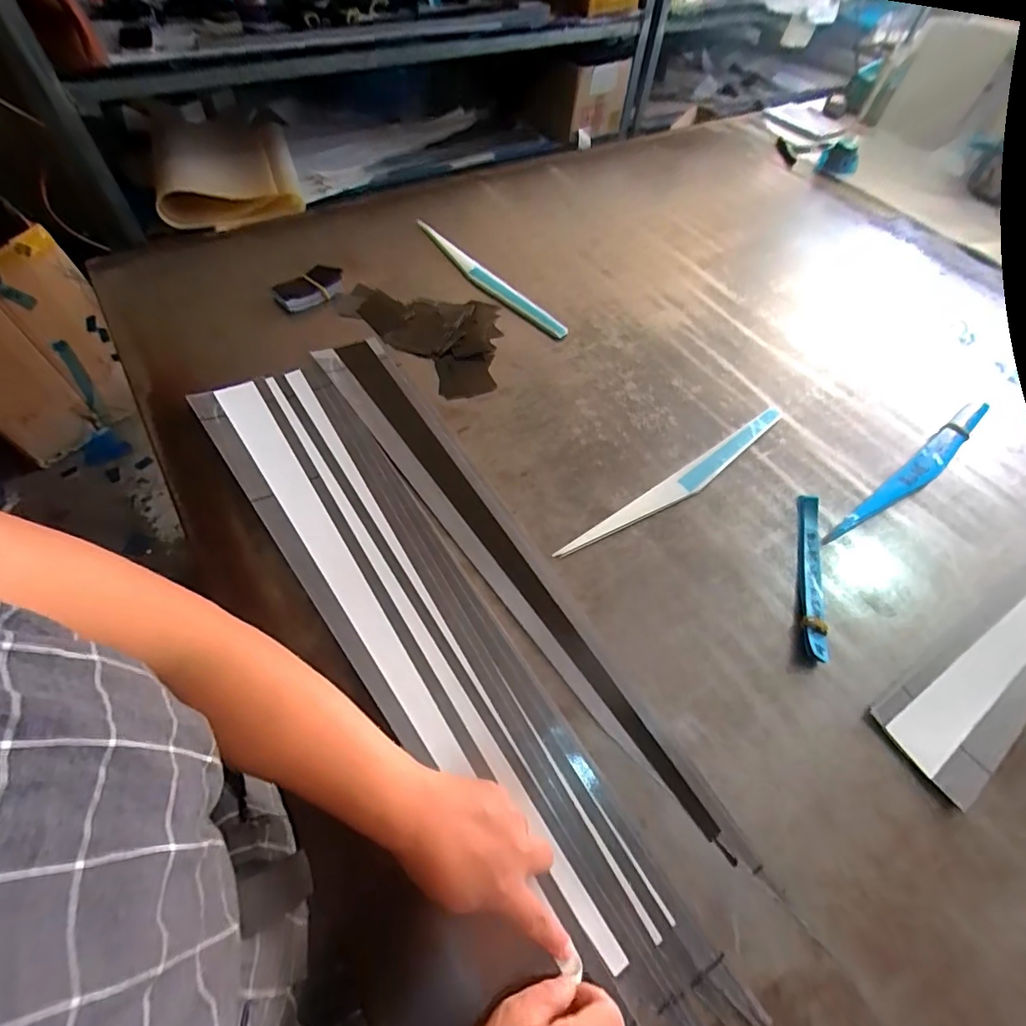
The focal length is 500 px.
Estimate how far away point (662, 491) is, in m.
0.62
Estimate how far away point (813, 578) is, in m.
0.56
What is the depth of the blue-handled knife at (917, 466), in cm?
65.3
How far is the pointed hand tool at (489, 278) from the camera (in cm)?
79.7
